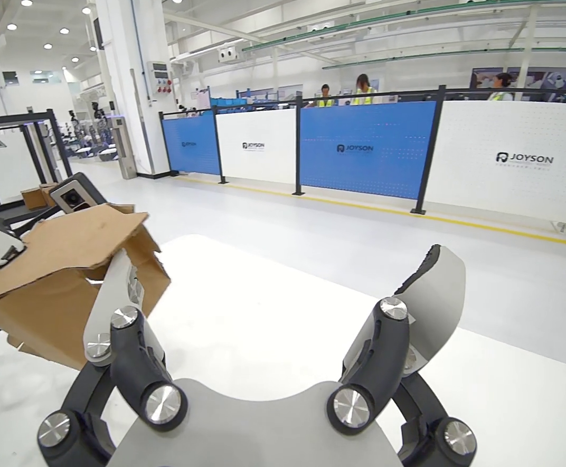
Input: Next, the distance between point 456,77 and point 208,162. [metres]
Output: I'd say 4.56 m.
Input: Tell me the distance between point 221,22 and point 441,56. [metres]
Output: Somewhere around 4.31 m.
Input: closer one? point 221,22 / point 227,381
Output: Point 227,381 is nearer.
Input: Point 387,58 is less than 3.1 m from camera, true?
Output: No
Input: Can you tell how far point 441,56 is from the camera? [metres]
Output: That's 4.43 m.
